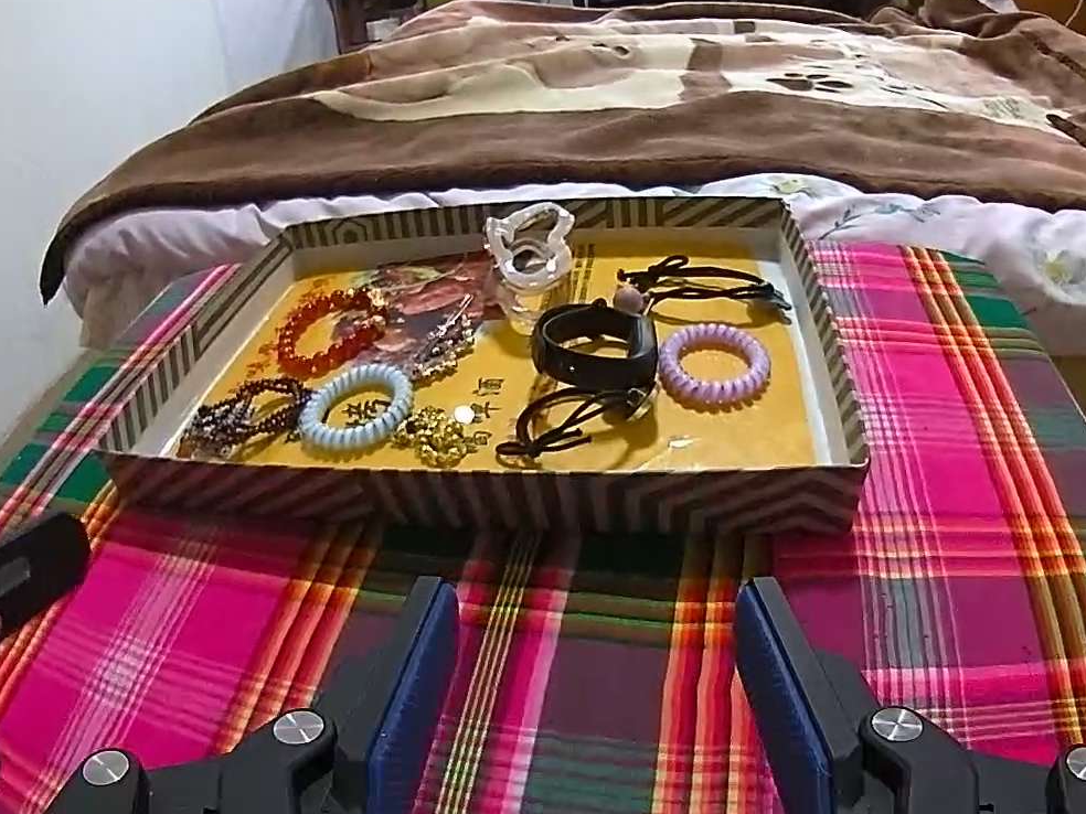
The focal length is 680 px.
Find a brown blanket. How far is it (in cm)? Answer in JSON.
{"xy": [482, 95], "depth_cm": 88.6}
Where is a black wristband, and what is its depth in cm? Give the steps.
Position in the image: (586, 319)
Opposite edges: (532, 346), (657, 346)
Apparent size = 657 - 532 = 125 px
Physical size ≈ 5.2 cm
Depth = focal length * physical size / apparent size = 680 * 5.2 / 125 = 28.3 cm
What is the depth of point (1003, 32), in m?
1.30
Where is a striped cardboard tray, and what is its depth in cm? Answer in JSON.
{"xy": [740, 499], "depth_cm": 22.2}
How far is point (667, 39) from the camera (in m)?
1.17
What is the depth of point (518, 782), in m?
0.17
